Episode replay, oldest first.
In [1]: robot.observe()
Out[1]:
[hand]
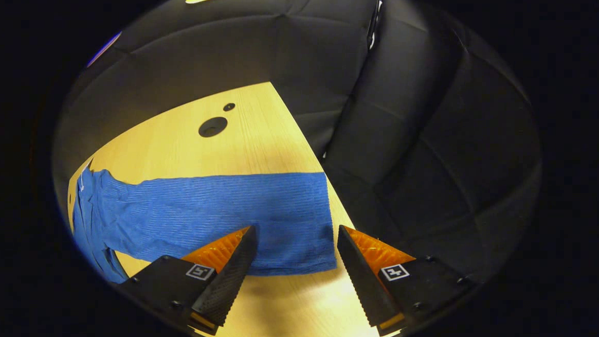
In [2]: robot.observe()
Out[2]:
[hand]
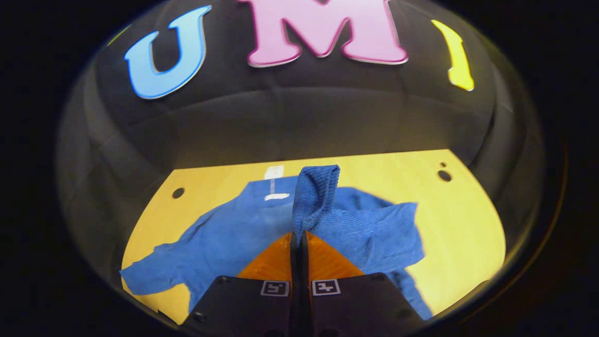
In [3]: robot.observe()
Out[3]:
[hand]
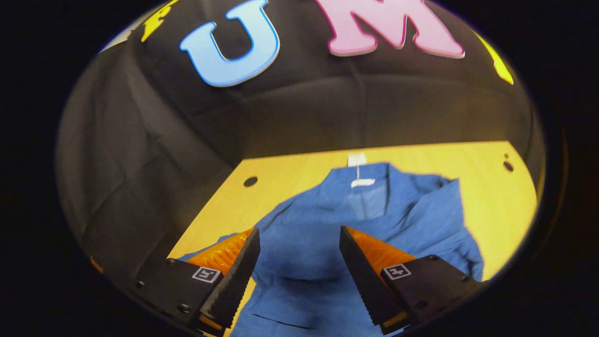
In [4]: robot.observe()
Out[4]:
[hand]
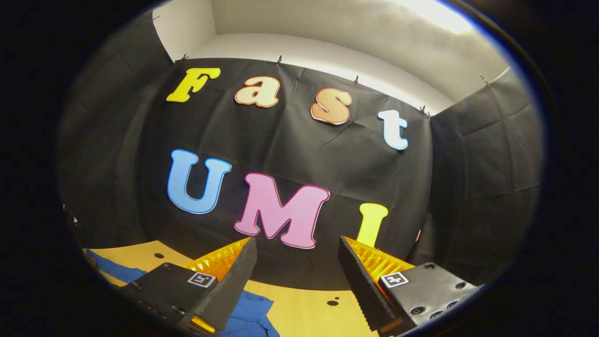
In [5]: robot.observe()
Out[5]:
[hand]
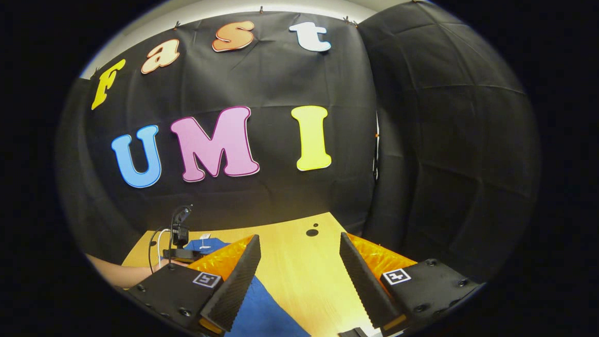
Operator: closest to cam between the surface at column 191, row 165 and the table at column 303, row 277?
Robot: table at column 303, row 277
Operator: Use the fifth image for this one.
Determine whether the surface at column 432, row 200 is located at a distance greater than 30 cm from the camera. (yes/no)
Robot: yes
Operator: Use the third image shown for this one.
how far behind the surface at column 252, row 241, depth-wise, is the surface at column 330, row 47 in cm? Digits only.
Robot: 13.7
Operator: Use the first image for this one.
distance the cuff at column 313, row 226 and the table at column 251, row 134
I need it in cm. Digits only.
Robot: 17.1
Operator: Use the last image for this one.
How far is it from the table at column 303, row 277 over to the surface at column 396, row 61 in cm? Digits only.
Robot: 112.0
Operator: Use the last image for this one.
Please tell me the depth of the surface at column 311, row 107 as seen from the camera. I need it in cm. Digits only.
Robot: 67.3
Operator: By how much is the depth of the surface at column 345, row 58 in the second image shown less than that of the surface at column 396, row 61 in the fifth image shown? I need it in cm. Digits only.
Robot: 27.7
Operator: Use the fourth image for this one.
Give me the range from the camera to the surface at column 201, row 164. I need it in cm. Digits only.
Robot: 63.3
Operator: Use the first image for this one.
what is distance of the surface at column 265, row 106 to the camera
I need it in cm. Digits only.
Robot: 28.2
